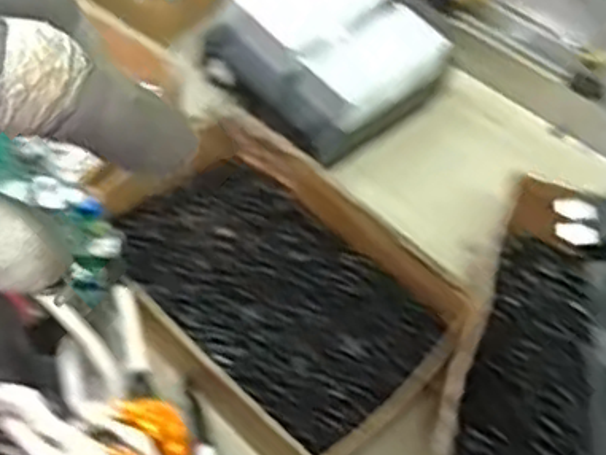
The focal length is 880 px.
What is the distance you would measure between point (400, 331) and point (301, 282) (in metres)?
0.066

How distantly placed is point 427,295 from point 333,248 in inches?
2.84

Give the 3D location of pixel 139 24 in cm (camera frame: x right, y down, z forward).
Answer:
(-12.3, -15.2, 65.5)

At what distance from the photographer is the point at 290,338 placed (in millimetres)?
521

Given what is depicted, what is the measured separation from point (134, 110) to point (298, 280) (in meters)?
0.345

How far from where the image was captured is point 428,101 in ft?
2.170

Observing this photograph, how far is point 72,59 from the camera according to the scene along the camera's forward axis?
0.193m

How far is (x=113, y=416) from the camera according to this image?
0.341m

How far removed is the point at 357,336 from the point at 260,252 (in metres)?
0.083

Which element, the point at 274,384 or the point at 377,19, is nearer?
the point at 274,384

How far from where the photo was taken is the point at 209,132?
22.45 inches

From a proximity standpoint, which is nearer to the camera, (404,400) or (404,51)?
(404,400)

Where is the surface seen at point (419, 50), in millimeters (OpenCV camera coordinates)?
(76, -118, 603)

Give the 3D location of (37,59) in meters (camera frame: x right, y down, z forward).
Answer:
(-0.057, -0.036, 0.186)

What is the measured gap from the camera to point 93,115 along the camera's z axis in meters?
0.198

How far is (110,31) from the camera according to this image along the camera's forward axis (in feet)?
1.910

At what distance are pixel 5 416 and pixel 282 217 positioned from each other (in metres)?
0.282

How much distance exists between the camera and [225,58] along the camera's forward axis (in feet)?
2.065

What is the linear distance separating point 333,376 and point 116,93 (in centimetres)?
33.4

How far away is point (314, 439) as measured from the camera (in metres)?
0.485
